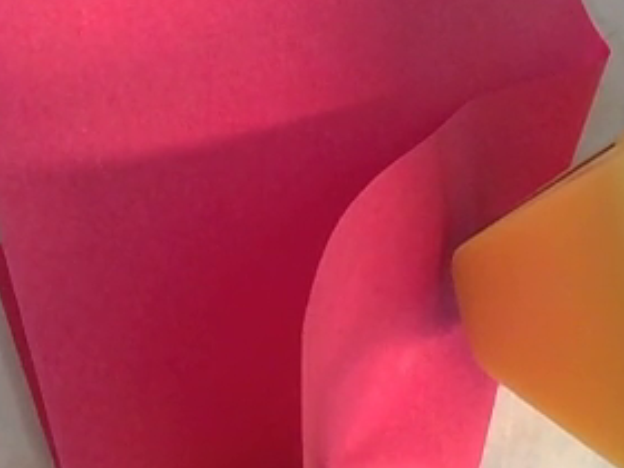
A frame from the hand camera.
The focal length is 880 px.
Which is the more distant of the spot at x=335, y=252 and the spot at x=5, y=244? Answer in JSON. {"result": "spot at x=335, y=252"}
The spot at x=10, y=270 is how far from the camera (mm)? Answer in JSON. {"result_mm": 81}
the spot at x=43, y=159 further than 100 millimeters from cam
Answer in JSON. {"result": false}
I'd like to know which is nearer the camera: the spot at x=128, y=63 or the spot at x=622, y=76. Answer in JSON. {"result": "spot at x=128, y=63"}
